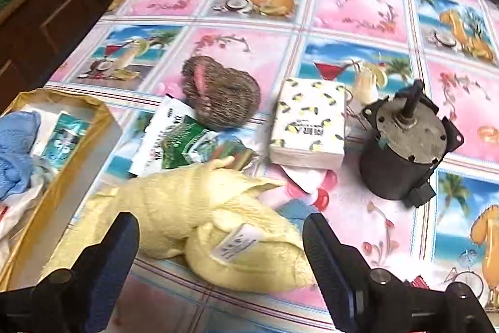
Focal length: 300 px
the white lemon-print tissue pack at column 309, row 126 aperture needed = 53 mm
